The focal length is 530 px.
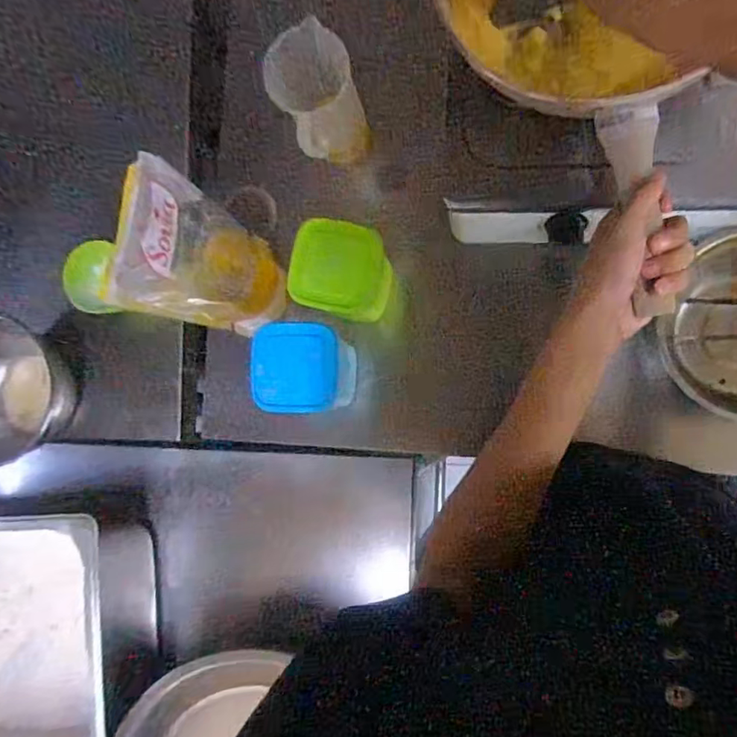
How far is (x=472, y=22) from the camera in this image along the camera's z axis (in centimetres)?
54.6

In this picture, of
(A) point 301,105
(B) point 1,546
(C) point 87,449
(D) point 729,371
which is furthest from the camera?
(B) point 1,546

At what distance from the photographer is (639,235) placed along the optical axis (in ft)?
1.294

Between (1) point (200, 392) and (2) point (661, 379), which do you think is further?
(1) point (200, 392)

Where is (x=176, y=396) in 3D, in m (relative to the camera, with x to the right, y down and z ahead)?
(-0.248, 0.042, 0.764)

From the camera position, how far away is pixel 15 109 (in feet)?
2.721

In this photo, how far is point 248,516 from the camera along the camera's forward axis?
78.6cm

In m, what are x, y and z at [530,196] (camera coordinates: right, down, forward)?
(0.187, -0.193, 0.598)

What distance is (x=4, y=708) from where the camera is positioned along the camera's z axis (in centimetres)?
79.0

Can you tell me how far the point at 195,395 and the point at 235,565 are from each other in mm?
246

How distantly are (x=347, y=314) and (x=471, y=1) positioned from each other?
0.343 m

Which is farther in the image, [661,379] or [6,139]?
[6,139]

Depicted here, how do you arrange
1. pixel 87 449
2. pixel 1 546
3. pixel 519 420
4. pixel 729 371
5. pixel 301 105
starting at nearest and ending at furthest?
pixel 519 420
pixel 729 371
pixel 301 105
pixel 87 449
pixel 1 546

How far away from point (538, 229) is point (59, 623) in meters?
0.817

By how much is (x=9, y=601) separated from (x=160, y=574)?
0.794ft

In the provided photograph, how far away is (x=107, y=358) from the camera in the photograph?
0.770 meters

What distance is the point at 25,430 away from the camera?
2.609 feet

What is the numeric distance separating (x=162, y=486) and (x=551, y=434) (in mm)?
553

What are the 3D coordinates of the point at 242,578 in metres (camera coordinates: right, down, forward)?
(-0.172, 0.301, 0.773)

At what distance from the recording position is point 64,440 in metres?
0.749

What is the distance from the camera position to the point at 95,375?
0.767m

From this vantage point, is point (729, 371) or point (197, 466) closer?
point (729, 371)

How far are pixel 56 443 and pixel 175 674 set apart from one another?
1.070 feet
